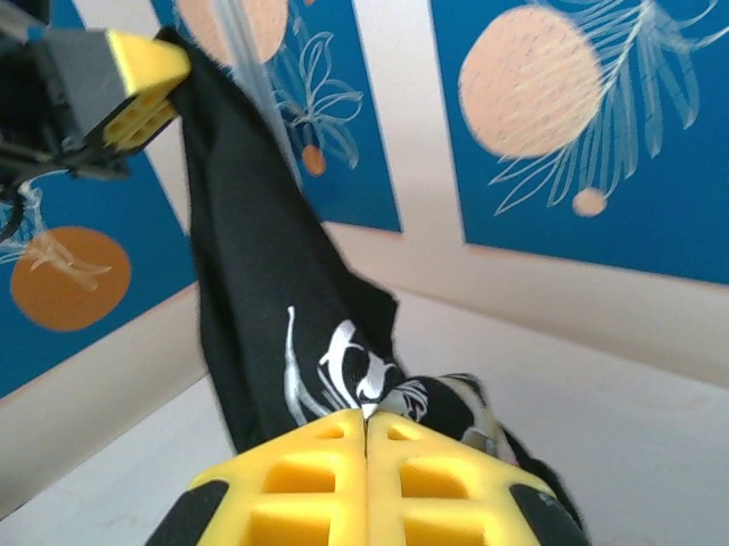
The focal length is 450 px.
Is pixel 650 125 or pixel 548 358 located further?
pixel 548 358

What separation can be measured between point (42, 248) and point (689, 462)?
0.858 m

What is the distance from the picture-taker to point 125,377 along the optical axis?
0.766m

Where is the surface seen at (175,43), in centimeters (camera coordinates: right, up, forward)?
(-10.4, 12.9, 24.8)

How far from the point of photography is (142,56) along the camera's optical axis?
0.234 meters

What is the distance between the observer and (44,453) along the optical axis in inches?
27.40

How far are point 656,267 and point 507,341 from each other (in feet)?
0.745

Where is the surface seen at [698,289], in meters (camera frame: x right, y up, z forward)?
(0.385, -0.019, 0.507)

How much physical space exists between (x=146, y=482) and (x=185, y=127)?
554 millimetres

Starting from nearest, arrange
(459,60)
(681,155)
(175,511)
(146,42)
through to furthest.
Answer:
(175,511) < (146,42) < (681,155) < (459,60)

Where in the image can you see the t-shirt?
[262,297]

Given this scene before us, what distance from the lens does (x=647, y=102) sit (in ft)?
1.474

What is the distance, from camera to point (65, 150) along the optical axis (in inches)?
9.39

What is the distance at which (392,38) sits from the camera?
607 mm

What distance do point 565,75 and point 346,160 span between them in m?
0.396

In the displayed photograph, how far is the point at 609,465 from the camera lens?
0.476 m

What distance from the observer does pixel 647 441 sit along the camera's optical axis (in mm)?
488

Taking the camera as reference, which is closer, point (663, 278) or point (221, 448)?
point (663, 278)
